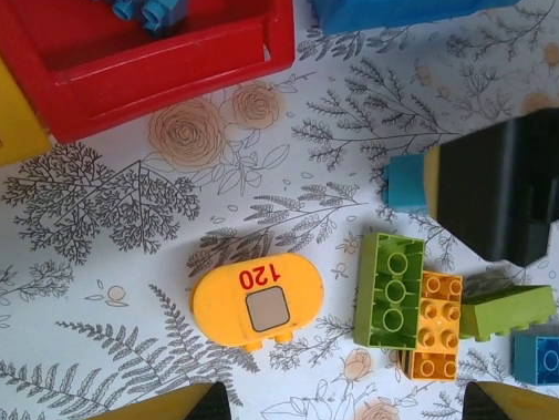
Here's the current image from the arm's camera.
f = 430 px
- To nest the small blue brick at (x=546, y=360) onto the light green studded lego at (x=391, y=259), which horizontal direction must the small blue brick at (x=546, y=360) move as the camera sees it: right or left?
(a) right (b) left
- (b) left
- Suppose the planner mirrors the frame horizontally. Which side, left or right, holds the light green studded lego at (x=391, y=259)?
(a) right (b) left
- (b) left
